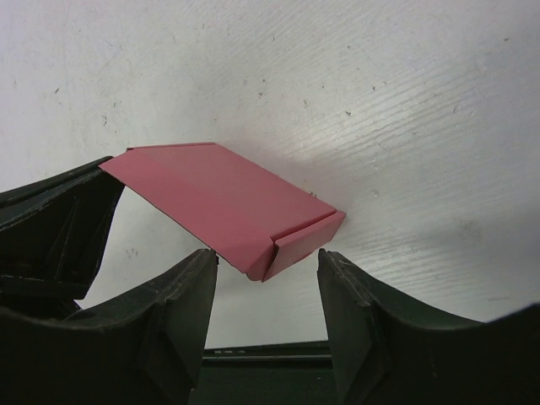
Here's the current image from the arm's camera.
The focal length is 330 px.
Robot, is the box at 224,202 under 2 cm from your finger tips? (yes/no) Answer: no
